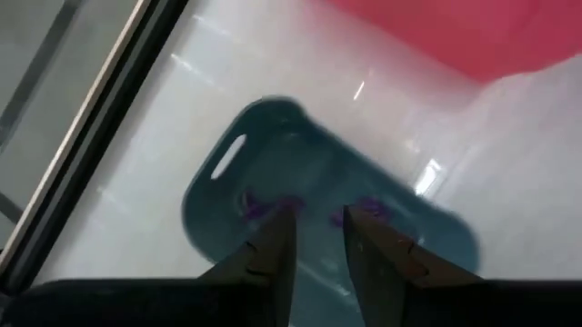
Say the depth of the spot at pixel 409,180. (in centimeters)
around 21.2 centimeters

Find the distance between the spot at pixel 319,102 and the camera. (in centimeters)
around 22.3 centimeters

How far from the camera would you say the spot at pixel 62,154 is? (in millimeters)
around 242 millimeters

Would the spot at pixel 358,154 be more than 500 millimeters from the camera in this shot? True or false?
false

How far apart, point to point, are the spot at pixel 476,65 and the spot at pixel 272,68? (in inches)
around 5.8 inches

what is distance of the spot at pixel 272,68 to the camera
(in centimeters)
around 22.9 centimeters

